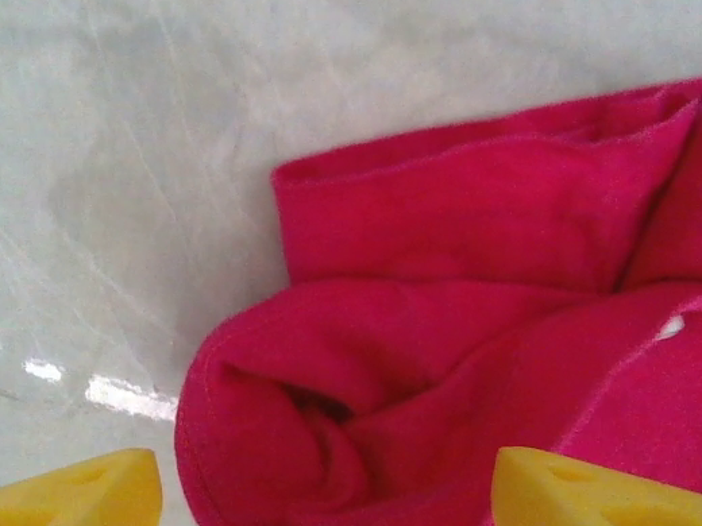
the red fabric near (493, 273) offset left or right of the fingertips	right by 5 centimeters
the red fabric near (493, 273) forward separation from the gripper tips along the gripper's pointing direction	6 centimeters
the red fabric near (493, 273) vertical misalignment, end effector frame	up by 1 centimeter
